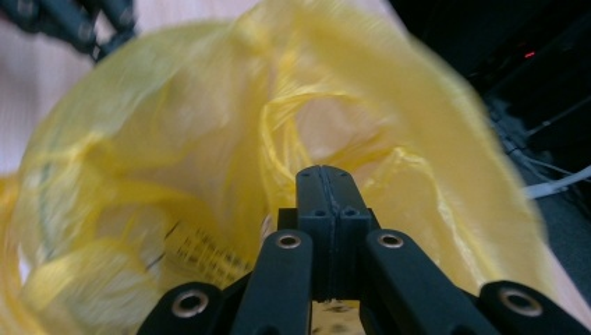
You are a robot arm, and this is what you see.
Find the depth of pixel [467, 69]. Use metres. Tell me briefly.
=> About 1.4 m from the camera.
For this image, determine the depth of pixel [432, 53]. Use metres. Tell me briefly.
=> Maybe 1.5 m.
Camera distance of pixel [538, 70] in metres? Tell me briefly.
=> It's 1.3 m away.
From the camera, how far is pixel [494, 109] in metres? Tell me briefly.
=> It's 1.9 m away.
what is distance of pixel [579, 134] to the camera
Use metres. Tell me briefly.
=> The camera is 1.6 m from pixel [579, 134].
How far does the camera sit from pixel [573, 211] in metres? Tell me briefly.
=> 1.7 m or so.
